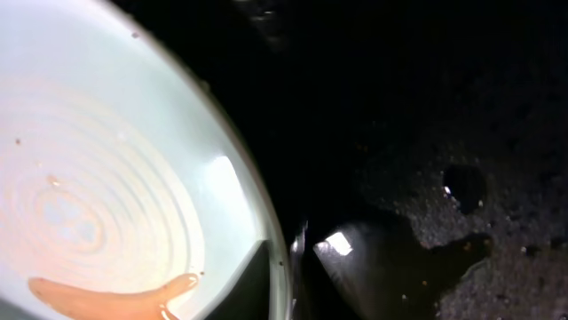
Point (x=413, y=183) lies at roughly 8.4 cm from the camera.
Along the camera's viewing axis, point (x=143, y=172) is 10.2 cm out.
Measured from the camera, point (x=547, y=24) is 6.3 cm away.
Looking at point (x=476, y=101) and point (x=354, y=253), the one further back is point (x=354, y=253).
The range from the camera to point (x=532, y=128) is 7.1 cm.
In camera coordinates, point (x=488, y=48) has a depth of 6.7 cm.
The vector from point (x=488, y=48) to point (x=413, y=183) has a length of 3.8 cm.
